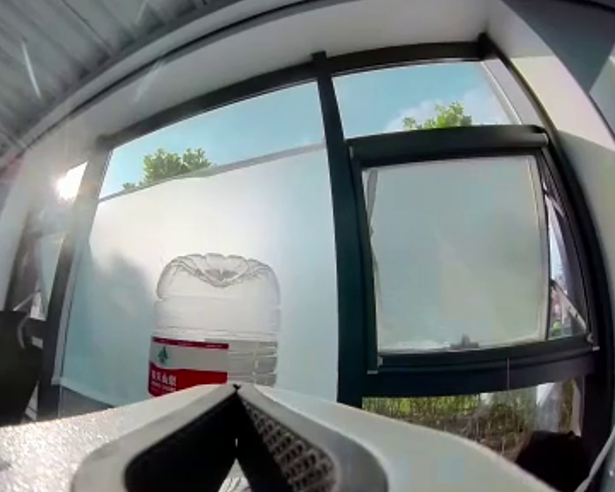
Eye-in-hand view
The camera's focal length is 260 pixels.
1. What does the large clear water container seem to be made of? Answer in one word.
Plastic
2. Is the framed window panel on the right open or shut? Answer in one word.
Open
3. How far into the scene is the point at <385, 94>, counting from the camera (centimeters)? A rough figure will do. Number only.
118
4. I'd like the distance from the camera to the bottle at <210, 325>. Measure in centimeters. A rough figure will do. Number only.
35
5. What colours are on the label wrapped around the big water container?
Red and white
